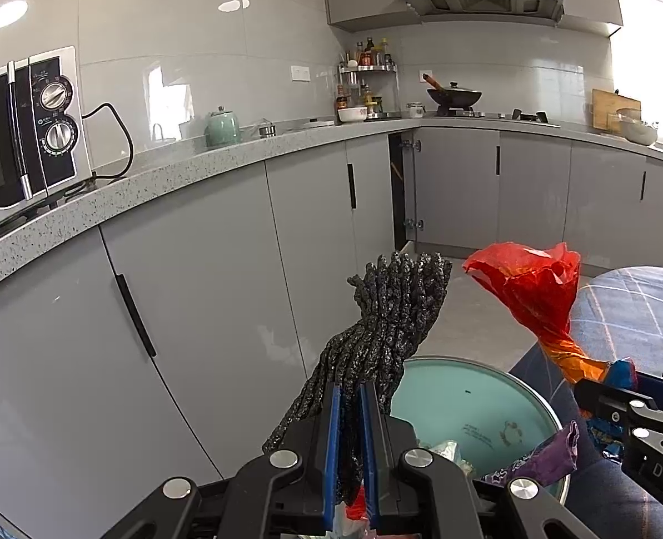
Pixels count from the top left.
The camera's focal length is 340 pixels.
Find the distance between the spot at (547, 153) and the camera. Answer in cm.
~138.4 cm
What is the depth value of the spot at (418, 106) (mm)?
~1742 mm
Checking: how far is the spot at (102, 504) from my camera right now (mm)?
~377 mm
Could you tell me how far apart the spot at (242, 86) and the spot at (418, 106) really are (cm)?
~96.9 cm
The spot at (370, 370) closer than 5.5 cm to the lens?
no
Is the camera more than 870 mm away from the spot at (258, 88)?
yes
